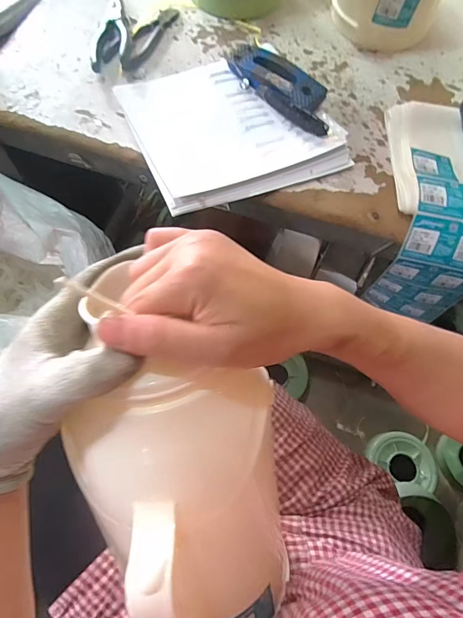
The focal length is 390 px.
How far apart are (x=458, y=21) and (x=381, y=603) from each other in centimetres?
78.5

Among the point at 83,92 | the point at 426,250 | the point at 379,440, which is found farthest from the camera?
the point at 379,440

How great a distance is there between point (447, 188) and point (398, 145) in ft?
0.31

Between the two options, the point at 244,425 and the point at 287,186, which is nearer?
the point at 244,425

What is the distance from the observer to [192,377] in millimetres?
222

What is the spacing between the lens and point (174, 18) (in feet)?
1.90

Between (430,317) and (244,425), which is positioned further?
(430,317)

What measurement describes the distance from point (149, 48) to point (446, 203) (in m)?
0.46

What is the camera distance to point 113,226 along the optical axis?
1.08 metres

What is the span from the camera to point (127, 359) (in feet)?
0.67

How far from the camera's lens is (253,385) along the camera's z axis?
252mm

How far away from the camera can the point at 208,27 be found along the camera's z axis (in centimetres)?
58.2

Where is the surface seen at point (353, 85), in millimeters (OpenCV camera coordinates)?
(175, -319, 552)

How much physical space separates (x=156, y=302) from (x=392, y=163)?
0.42 m

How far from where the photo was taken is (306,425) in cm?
49.9

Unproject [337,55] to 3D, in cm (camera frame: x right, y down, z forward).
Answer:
(15.8, -38.0, 57.7)

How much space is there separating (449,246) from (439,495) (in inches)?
25.15

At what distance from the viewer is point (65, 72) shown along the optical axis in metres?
0.53

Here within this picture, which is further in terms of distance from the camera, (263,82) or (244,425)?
(263,82)

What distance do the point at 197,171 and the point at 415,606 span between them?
433 millimetres

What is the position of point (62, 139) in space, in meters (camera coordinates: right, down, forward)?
(-0.214, -0.214, 0.488)

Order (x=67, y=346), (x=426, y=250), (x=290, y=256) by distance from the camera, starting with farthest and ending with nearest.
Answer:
(x=290, y=256) > (x=426, y=250) > (x=67, y=346)

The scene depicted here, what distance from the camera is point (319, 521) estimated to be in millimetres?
441
